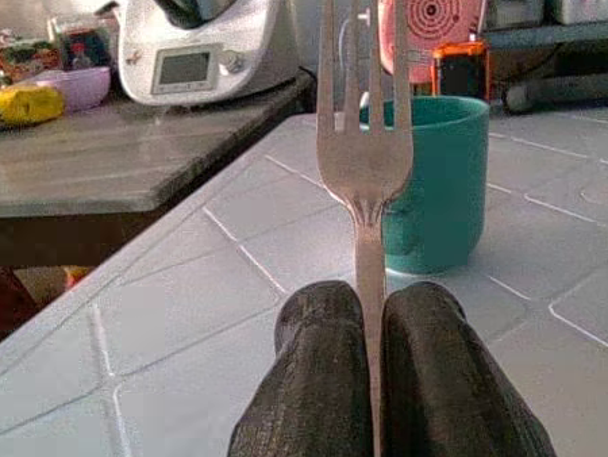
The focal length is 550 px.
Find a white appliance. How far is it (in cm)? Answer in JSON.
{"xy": [237, 56], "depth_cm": 83.0}
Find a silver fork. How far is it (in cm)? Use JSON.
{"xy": [366, 165], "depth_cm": 12.7}
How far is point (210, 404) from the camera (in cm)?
24.1
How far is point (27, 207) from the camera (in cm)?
56.5
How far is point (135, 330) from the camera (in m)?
0.305
